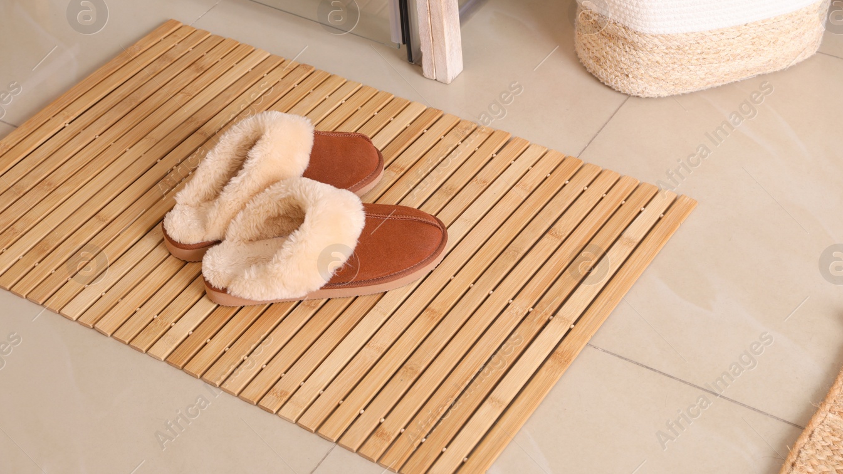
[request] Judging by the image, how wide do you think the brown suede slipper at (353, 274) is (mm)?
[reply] 87 millimeters
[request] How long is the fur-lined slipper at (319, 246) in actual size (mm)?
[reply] 238 millimeters
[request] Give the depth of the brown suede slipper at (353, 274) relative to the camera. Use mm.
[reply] 1458 millimeters
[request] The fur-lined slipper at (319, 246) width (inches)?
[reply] 4.5 inches
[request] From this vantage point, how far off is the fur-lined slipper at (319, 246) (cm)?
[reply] 142.7 centimeters
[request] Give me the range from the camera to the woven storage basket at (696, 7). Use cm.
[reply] 157.6 centimeters
